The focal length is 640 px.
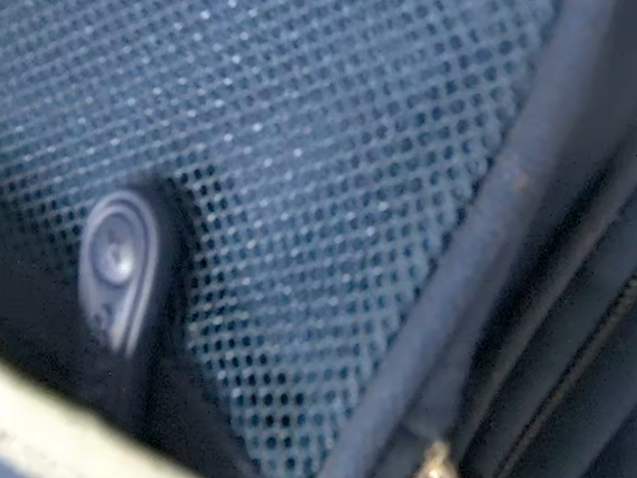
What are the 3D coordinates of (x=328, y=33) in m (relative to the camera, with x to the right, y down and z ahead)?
(0.001, -0.021, 0.068)

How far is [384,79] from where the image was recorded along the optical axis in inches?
2.60

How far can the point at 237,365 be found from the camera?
8.2 cm

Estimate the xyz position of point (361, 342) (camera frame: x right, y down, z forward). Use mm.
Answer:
(5, 10, 73)

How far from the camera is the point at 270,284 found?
7.7 cm

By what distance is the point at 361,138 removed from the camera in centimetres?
6.9

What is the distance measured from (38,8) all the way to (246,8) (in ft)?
0.09

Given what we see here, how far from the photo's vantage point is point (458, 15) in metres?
0.06

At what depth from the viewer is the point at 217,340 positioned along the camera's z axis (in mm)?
82

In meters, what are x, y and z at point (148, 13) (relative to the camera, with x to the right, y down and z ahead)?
(-0.019, -0.025, 0.076)

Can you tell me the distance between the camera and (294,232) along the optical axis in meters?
0.07

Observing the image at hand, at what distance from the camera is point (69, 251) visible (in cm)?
8.7

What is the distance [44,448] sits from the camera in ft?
0.30
